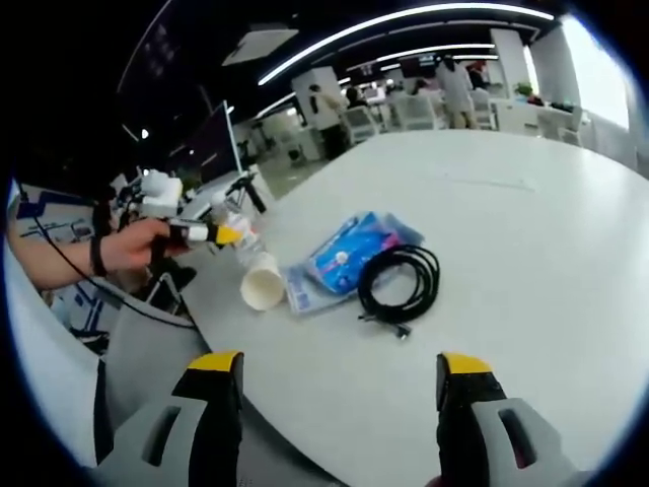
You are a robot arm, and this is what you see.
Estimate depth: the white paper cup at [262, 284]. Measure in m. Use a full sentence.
Measured from the camera, the white paper cup at [262, 284] is 0.305 m away.
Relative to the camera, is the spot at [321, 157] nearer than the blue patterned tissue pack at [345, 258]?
nope
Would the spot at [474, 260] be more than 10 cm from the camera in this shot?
yep
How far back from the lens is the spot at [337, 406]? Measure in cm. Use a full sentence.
Seen from the camera, the spot at [337, 406] lies at a depth of 17.7 cm.
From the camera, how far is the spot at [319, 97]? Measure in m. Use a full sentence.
The camera sees the spot at [319, 97] at a depth of 2.659 m.
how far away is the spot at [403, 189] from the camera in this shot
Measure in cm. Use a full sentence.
Along the camera's viewing axis, the spot at [403, 189] is 46.8 cm out.
